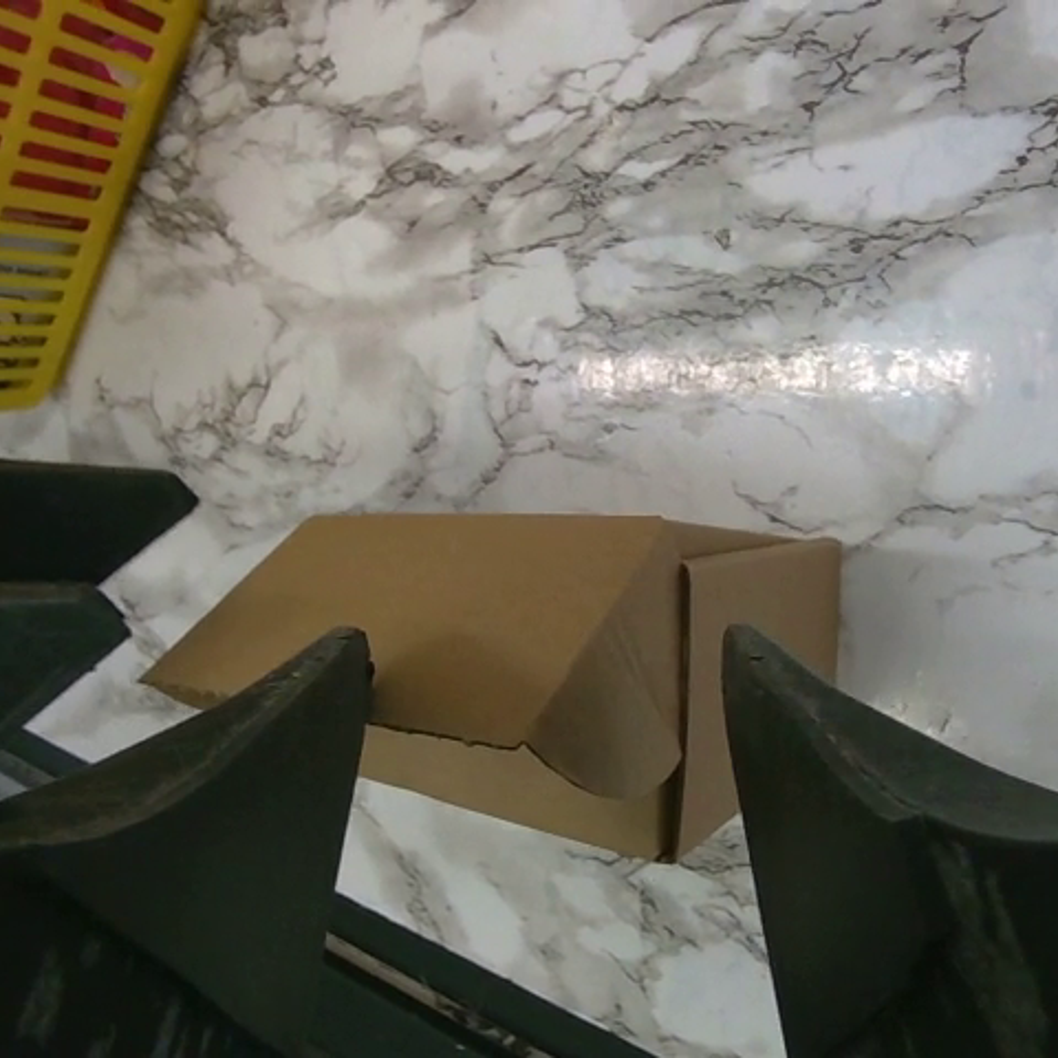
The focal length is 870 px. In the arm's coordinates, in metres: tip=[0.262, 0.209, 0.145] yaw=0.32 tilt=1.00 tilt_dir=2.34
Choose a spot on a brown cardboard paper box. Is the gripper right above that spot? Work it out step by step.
Brown cardboard paper box: at (545, 644)
Where the gripper would land: (543, 647)
Offset right in the image ≈ 0.003 m
Offset up in the image ≈ 0.001 m
Image right, in the arm's axes = (cos(yaw), sin(yaw)) = (cos(0.32), sin(0.32)) = (0.949, 0.315)
Image up, in the arm's axes = (-sin(yaw), cos(yaw)) = (-0.315, 0.949)
Move = offset right × image right + offset up × image up = 0.003 × (0.949, 0.315) + 0.001 × (-0.315, 0.949) = (0.003, 0.002) m
New position = tip + move = (0.262, 0.209) + (0.003, 0.002) = (0.265, 0.211) m
Distance to move = √(0.003² + 0.002²) = 0.004 m
Lined up (within 0.02 m)? 0.004 < 0.02, so yes
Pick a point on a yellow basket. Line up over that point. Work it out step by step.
Yellow basket: at (12, 109)
Where the gripper would land: (543, 647)
Offset right in the image ≈ -0.315 m
Offset up in the image ≈ 0.201 m
Image right, in the arm's axes = (cos(yaw), sin(yaw)) = (cos(0.32), sin(0.32)) = (0.949, 0.315)
Image up, in the arm's axes = (-sin(yaw), cos(yaw)) = (-0.315, 0.949)
Move = offset right × image right + offset up × image up = -0.315 × (0.949, 0.315) + 0.201 × (-0.315, 0.949) = (-0.362, 0.092) m
New position = tip + move = (0.262, 0.209) + (-0.362, 0.092) = (-0.100, 0.301) m
Distance to move = √((-0.362)² + 0.092²) = 0.374 m
Lined up already (within 0.02 m)? 0.374 ≥ 0.02, so no
